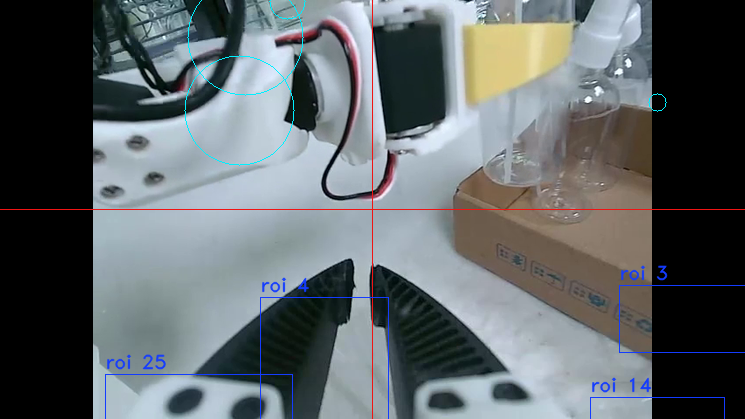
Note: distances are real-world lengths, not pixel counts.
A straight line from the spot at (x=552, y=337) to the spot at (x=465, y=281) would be 2.4 in long.
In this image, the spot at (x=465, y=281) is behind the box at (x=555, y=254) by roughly 2.0 in.
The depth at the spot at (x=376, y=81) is 4.5 in.
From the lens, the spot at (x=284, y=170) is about 15.8 in away.
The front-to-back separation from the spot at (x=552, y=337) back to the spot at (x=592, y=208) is 2.5 in.
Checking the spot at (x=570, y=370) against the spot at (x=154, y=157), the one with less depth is the spot at (x=154, y=157).
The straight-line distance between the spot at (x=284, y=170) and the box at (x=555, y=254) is 10.9 in.
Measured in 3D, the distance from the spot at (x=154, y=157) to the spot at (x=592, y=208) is 11.1 in.
